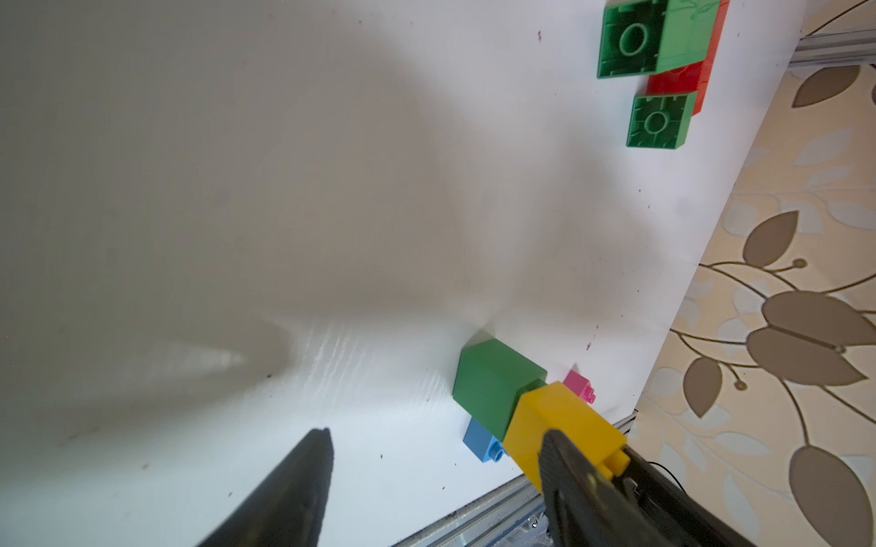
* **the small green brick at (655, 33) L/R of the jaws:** right
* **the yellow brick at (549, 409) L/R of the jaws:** right
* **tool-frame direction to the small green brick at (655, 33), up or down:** up
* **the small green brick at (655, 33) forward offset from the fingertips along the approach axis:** 127 mm
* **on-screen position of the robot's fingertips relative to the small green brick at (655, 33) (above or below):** below
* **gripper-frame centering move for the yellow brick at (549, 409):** right 53 mm, down 31 mm
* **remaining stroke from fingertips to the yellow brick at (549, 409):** 40 mm
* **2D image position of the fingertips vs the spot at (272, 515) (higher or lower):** higher
